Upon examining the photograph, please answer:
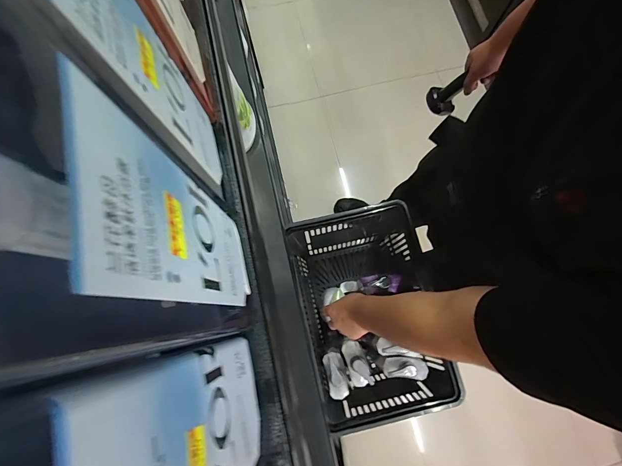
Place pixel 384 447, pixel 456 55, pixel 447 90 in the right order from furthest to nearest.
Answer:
pixel 456 55 > pixel 384 447 > pixel 447 90

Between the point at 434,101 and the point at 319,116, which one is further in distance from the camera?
the point at 319,116

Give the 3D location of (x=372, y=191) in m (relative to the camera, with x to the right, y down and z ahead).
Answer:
(0.343, -0.233, 1.806)

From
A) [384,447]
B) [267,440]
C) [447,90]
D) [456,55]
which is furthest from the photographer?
[456,55]

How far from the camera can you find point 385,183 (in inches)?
71.04

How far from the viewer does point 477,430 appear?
1.500 metres

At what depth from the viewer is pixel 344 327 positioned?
25.93 inches

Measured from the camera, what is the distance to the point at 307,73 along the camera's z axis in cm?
182.3

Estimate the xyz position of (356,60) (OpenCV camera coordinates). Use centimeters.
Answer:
(25.6, -97.8, 183.5)

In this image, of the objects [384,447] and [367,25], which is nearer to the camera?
[384,447]

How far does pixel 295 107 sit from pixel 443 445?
173.6cm

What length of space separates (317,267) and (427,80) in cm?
122.8

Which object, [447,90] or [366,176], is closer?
[447,90]

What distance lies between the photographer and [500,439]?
4.753ft

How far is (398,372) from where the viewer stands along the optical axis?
29.43 inches

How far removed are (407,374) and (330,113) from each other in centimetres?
135.4

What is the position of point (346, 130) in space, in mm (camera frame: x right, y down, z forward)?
(192, -551, 1748)

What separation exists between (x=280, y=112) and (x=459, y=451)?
177.5 cm

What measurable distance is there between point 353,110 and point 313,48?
0.452m

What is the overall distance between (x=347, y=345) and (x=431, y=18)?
178.7 cm

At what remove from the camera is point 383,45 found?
1794 mm

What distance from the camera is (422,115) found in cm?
171.1

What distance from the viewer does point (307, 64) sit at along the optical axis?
180.9 cm
